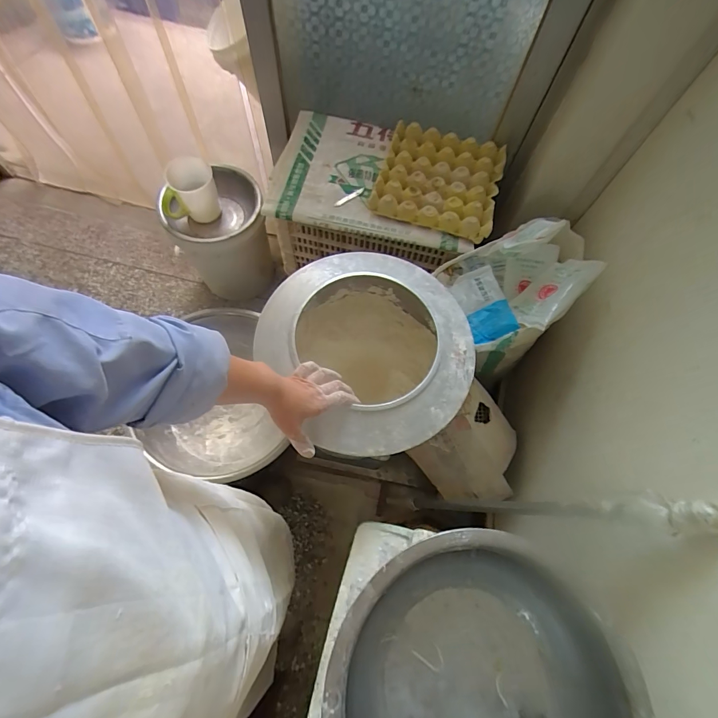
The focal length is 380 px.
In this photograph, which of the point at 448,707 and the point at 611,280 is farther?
the point at 611,280

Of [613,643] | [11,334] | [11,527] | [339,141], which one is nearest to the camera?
[11,527]

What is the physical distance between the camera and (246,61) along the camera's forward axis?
102.7 centimetres

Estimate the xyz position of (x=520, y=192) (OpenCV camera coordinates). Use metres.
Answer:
(0.445, -0.457, 1.032)

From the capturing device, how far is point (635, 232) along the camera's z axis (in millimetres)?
953

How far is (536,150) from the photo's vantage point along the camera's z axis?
963mm

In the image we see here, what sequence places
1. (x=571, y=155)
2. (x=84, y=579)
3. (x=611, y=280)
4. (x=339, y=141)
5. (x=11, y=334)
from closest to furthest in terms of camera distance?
(x=84, y=579)
(x=11, y=334)
(x=611, y=280)
(x=571, y=155)
(x=339, y=141)

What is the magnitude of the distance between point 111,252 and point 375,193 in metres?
1.21

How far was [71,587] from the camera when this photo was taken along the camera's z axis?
6.87 inches

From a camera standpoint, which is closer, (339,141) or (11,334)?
(11,334)

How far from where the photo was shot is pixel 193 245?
43.90 inches

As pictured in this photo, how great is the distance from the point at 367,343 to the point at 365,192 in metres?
0.40

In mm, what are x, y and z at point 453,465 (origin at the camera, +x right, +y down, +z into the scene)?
(235, 266, 945)

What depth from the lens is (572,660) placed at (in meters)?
0.46

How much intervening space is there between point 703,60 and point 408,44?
1.935 feet

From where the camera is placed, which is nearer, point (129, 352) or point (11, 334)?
point (11, 334)

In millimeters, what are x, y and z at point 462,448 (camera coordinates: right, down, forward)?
(244, 211, 892)

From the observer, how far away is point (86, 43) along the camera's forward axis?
1.48m

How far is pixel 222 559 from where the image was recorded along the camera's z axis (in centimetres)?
39.8

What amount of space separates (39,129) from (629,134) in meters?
1.84

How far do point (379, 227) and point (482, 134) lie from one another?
0.43m

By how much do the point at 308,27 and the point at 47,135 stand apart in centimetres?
112.1

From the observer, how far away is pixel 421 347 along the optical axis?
2.618 feet
